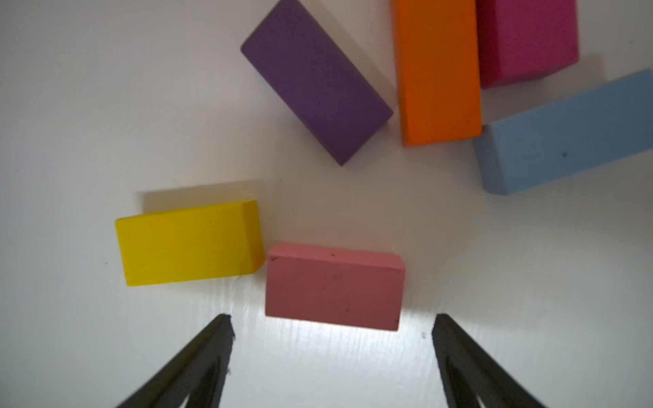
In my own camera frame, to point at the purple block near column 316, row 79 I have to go up.
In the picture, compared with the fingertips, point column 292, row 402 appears lower.
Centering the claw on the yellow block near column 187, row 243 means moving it 6.3 cm to the left and 2.8 cm up.
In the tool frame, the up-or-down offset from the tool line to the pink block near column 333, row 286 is 1.2 cm up.
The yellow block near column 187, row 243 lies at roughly 10.0 cm from the camera.
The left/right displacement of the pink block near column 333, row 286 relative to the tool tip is 0.2 cm to the right.
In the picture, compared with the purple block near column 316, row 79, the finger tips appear lower.
